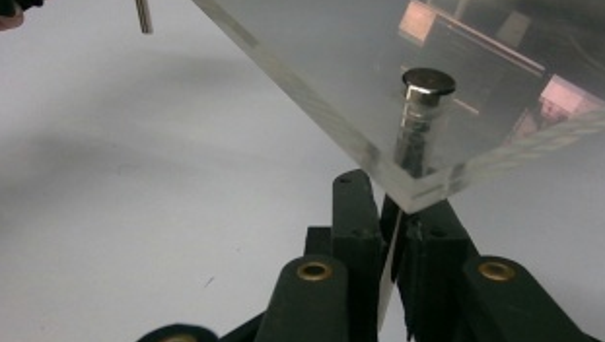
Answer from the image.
### Which one is more distant from the lens: the surface at [47, 107] or the surface at [166, 212]?
Measured from the camera, the farther of the surface at [47, 107] and the surface at [166, 212] is the surface at [47, 107].

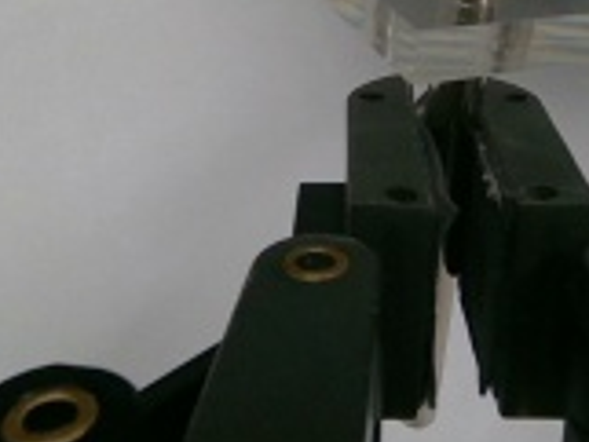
### Which one is more distant from the lens: the surface at [407, 385] or the surface at [338, 367]?
Measured from the camera, the farther of the surface at [407, 385] and the surface at [338, 367] is the surface at [407, 385].

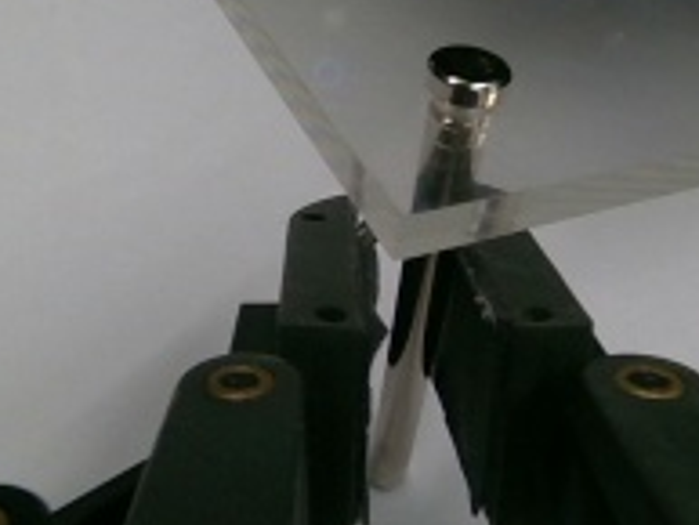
### Which one is more distant from the lens: the surface at [139, 240] or the surface at [248, 396]?
Measured from the camera, the farther of the surface at [139, 240] and the surface at [248, 396] is the surface at [139, 240].

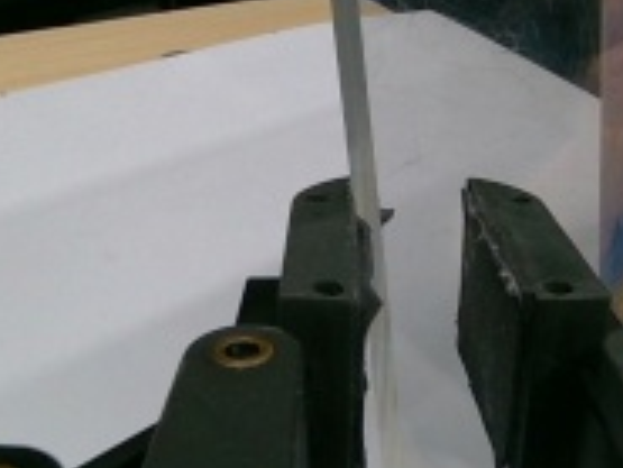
### Which one is more distant from the lens: the surface at [466, 365] or the surface at [92, 254]?
Measured from the camera, the farther of the surface at [466, 365] and the surface at [92, 254] is the surface at [92, 254].

